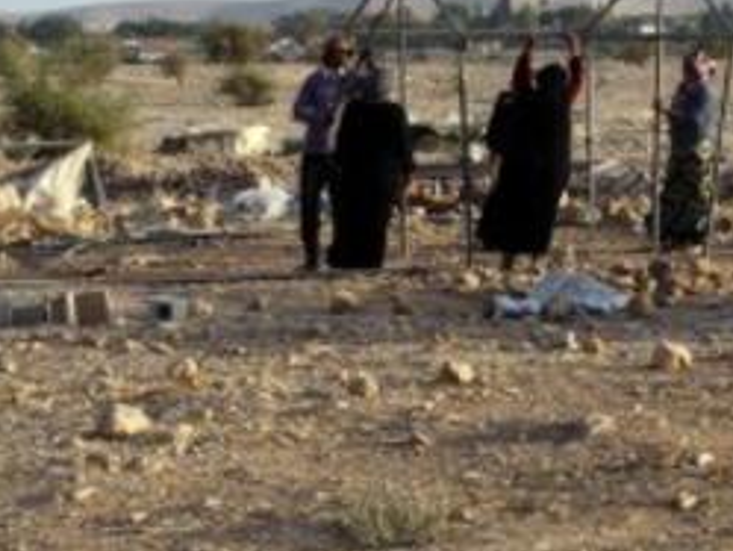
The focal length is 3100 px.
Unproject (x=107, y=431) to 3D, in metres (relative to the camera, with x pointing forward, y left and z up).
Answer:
(12.16, 1.01, -0.61)

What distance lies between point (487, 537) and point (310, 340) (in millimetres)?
5206

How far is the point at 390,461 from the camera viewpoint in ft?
38.4

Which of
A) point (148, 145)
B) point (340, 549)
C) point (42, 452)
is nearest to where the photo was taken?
point (340, 549)

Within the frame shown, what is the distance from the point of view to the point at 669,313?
1639cm

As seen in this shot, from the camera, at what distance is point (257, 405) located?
1288 centimetres

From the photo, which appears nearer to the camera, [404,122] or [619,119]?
[404,122]

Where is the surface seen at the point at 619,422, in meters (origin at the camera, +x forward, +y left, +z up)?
(12.36, -1.01, -0.59)

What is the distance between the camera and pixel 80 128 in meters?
34.8

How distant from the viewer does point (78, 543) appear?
10.2m

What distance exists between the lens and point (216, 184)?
2748cm

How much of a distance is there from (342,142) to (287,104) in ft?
109

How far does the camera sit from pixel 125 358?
14673mm

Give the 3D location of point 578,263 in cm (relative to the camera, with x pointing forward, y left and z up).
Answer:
(1935, -132, 7)

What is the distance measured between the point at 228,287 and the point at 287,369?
13.4 feet

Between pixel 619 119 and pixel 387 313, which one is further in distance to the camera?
pixel 619 119

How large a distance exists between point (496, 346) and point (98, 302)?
2.28 meters

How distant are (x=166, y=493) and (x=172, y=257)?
918 cm

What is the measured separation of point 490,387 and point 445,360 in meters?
0.68

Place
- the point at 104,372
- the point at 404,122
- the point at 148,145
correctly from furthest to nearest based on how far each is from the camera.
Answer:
1. the point at 148,145
2. the point at 404,122
3. the point at 104,372

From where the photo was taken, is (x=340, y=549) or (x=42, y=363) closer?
(x=340, y=549)

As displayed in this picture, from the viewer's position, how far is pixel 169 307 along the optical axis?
53.2 feet

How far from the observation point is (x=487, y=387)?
43.8ft
